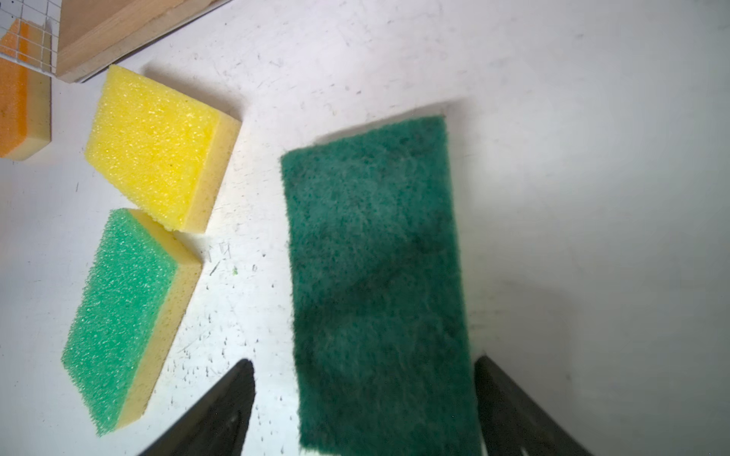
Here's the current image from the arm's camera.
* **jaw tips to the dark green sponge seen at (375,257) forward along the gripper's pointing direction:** 1.7 centimetres
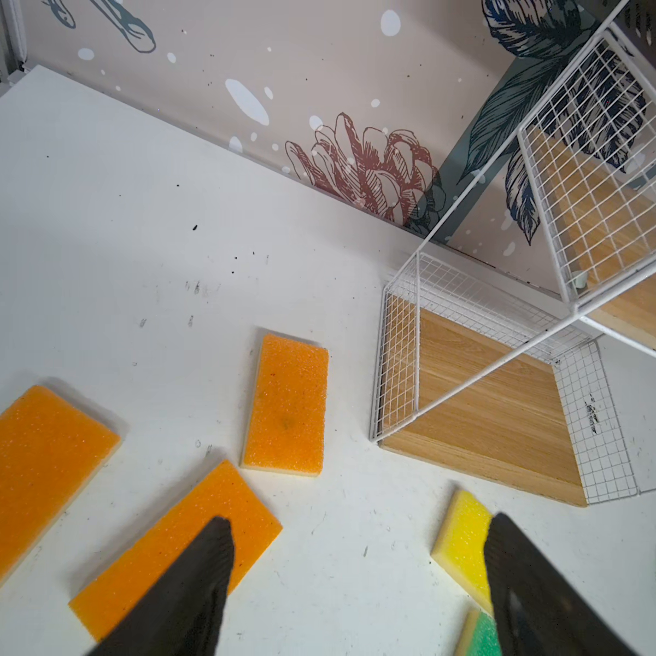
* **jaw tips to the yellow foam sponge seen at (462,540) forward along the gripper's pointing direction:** 16.3 centimetres
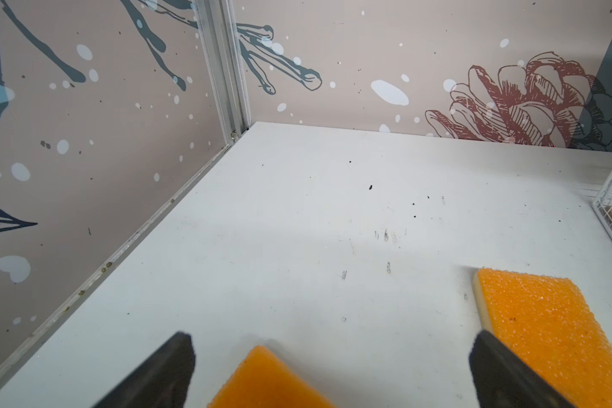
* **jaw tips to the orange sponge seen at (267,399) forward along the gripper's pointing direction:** 3.1 centimetres
